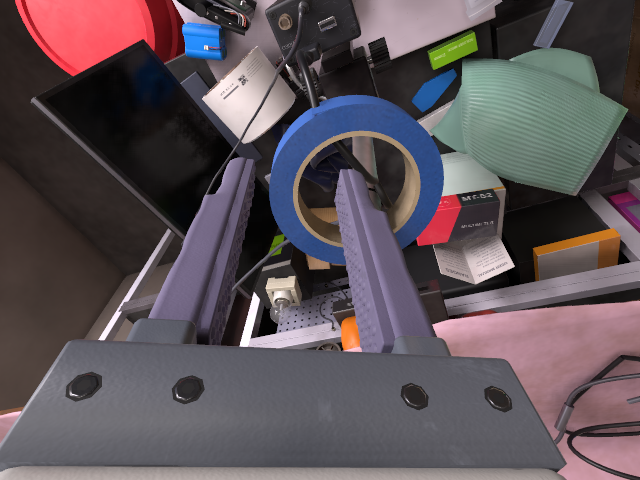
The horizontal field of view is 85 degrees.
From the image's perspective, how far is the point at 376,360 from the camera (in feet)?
0.211

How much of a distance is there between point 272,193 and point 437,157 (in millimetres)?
104

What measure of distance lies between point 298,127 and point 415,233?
0.108 m

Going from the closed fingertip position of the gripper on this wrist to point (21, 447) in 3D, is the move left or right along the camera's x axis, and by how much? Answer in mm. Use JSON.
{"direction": "left", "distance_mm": 28}

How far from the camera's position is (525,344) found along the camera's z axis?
0.423m

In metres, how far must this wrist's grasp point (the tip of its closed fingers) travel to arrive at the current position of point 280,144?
0.065

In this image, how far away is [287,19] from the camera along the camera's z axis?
254mm

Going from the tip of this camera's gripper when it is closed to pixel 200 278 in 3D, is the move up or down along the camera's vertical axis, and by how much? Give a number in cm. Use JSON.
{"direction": "down", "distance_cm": 3.8}

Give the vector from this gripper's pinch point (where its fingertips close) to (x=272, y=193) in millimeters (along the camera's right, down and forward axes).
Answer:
(-19, -1, 56)

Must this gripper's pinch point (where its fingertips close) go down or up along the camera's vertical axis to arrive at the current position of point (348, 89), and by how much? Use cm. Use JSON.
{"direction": "up", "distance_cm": 13.6}

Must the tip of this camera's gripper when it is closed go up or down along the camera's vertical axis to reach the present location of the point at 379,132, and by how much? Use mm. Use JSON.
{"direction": "up", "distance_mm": 35}

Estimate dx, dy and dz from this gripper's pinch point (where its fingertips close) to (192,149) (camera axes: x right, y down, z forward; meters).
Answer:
(-0.192, -0.116, 0.394)

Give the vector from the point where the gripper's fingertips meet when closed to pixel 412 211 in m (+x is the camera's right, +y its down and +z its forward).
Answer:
(0.073, 0.009, 0.069)

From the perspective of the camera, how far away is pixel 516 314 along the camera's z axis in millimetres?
392

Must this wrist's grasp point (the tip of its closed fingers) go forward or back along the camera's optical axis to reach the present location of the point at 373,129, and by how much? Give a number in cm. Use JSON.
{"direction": "forward", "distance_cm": 3.8}

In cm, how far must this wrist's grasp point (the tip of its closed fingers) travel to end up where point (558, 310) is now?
36.4

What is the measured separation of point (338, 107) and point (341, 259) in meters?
0.105

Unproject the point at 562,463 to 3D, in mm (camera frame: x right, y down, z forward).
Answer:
(37, 34, 53)

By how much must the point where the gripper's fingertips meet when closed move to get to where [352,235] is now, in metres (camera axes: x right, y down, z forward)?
(0.022, 0.026, -0.043)

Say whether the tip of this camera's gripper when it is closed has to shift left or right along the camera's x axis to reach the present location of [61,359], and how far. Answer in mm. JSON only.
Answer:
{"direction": "left", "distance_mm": 30}
